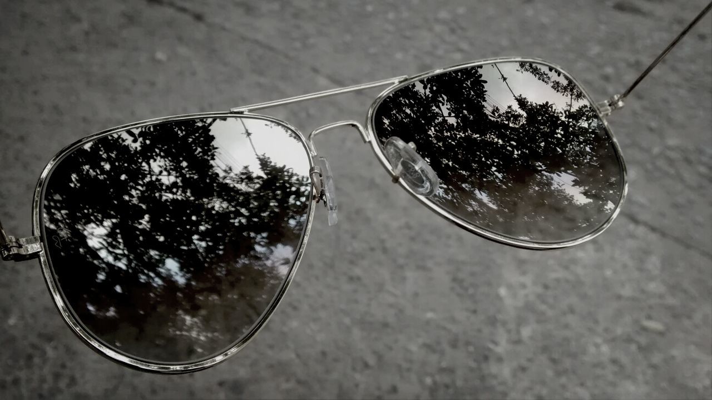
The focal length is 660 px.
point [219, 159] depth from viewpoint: 14.9 centimeters.
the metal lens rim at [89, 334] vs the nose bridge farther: The nose bridge.
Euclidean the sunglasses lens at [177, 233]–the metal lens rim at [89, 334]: 2.7 centimeters.
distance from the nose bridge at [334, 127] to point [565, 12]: 10.8 centimeters.
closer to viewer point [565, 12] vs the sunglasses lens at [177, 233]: The sunglasses lens at [177, 233].
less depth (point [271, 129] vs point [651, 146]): Point [271, 129].
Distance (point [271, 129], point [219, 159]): 1.4 centimeters.
